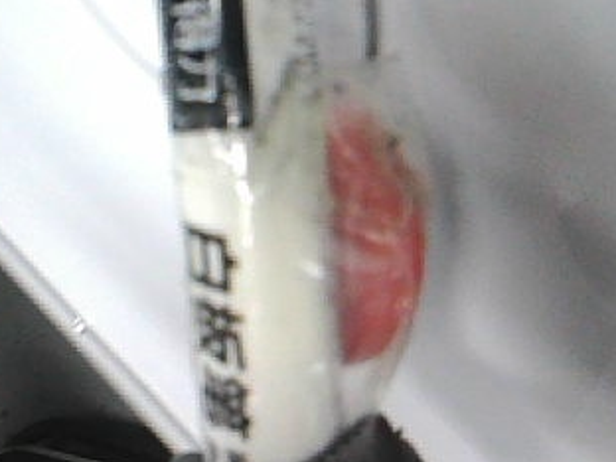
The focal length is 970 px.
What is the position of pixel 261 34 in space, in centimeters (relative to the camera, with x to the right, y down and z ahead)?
(-0.4, -1.9, 9.4)

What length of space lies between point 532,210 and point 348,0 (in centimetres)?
3.5

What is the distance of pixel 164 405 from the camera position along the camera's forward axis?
0.27 meters

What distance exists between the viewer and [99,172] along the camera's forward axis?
20.2cm

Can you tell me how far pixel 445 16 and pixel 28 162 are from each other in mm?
145

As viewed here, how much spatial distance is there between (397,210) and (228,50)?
29 millimetres

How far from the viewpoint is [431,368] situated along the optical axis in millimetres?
159

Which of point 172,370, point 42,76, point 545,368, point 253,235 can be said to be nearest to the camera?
point 253,235

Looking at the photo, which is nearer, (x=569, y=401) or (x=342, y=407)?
(x=342, y=407)

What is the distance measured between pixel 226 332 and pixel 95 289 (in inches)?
6.17

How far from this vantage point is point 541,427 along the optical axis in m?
0.15

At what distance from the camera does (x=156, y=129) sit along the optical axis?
0.569 feet

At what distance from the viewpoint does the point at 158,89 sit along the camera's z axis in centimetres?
16.3

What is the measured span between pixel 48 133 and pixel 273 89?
126mm

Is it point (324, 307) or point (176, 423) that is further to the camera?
point (176, 423)

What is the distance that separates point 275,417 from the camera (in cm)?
10.0

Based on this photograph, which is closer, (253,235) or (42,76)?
(253,235)

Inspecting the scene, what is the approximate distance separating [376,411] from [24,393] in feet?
3.21

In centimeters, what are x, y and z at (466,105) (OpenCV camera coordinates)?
(1.9, -1.5, 11.7)

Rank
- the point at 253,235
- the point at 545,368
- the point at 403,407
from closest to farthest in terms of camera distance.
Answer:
the point at 253,235
the point at 545,368
the point at 403,407

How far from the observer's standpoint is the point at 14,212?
0.857 ft

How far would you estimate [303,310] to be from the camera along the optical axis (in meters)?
0.10

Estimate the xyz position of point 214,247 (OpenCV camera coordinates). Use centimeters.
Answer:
(-1.0, 0.2, 9.8)
